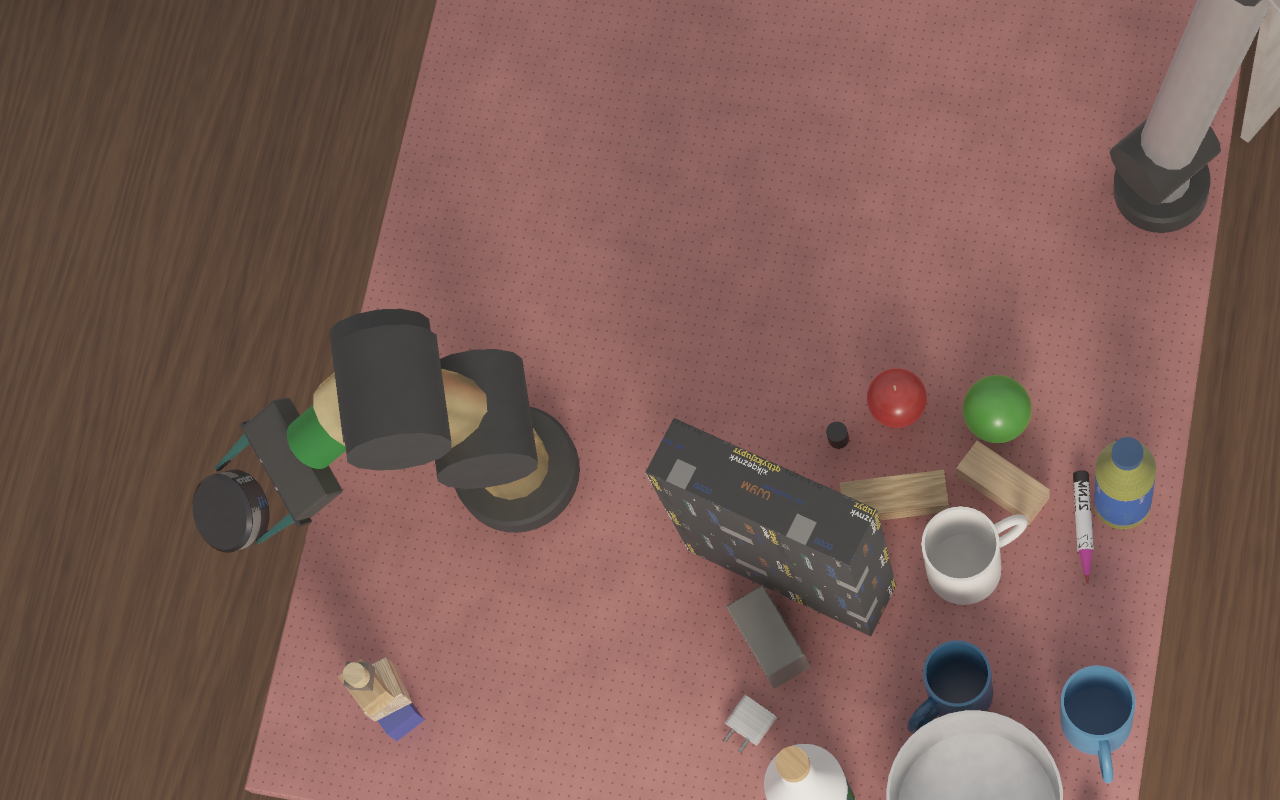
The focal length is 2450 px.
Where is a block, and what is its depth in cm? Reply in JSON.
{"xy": [1002, 482], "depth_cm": 252.3}
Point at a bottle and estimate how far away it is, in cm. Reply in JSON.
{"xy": [1124, 483], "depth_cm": 239.0}
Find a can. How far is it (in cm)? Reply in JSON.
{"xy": [230, 510], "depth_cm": 257.8}
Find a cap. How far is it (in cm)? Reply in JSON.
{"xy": [837, 435], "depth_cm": 257.3}
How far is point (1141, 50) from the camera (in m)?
2.683
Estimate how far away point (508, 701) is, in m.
2.567
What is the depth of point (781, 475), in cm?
228.7
